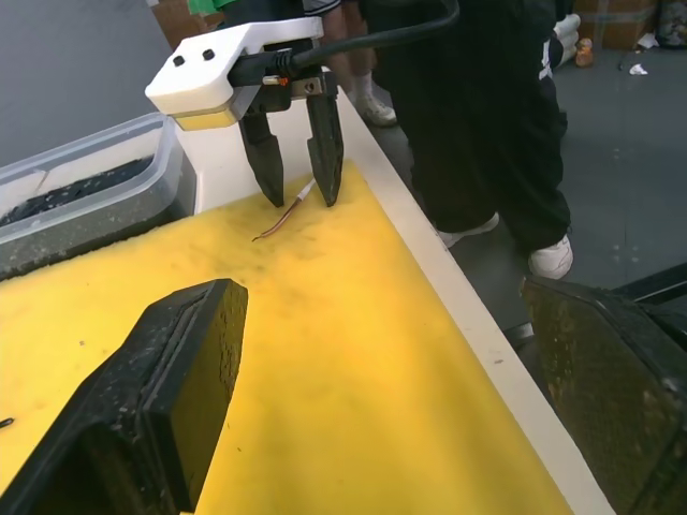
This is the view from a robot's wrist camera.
**Question:** Compute the depth of the point at (x=465, y=352) in camera coordinates. A rough figure will do. Use a full sentence.
**Answer:** The camera sees the point at (x=465, y=352) at a depth of 7 inches.

**Question:** Compute the depth of the point at (x=327, y=398) in camera coordinates. A rough figure will do. Use a full sentence.
**Answer:** The camera sees the point at (x=327, y=398) at a depth of 8 inches.

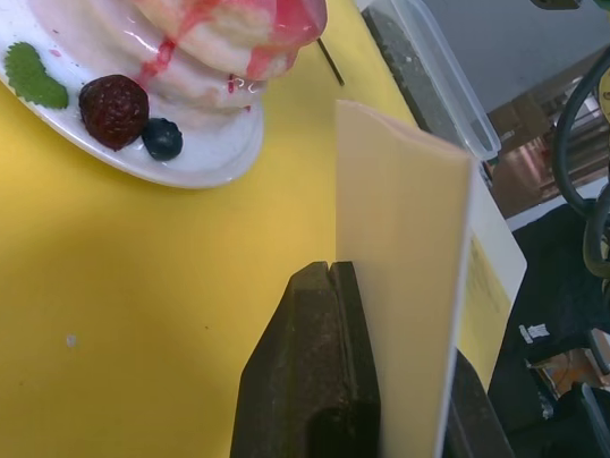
**Question:** Compute the depth of the point at (x=120, y=312) in camera coordinates. A rough figure will do. Use a full sentence.
**Answer:** The camera sees the point at (x=120, y=312) at a depth of 5 inches.

**Question:** Compute the depth of the point at (x=159, y=39) in camera coordinates. A rough figure will do. Use a full sentence.
**Answer:** The camera sees the point at (x=159, y=39) at a depth of 5 inches.

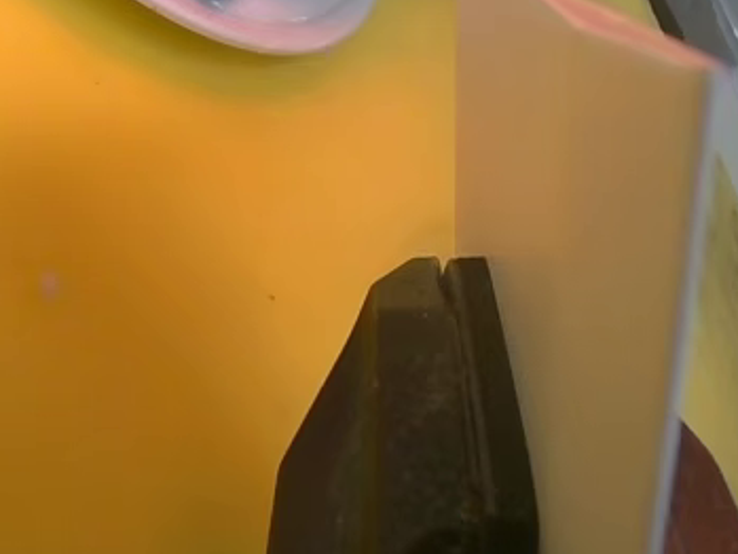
**Question:** Compute the depth of the point at (x=3, y=269) in camera coordinates. A rough figure will do. Use a full sentence.
**Answer:** The camera sees the point at (x=3, y=269) at a depth of 5 inches.

**Question:** Compute the depth of the point at (x=514, y=278) in camera coordinates. A rough figure will do. Use a full sentence.
**Answer:** The camera sees the point at (x=514, y=278) at a depth of 3 inches.

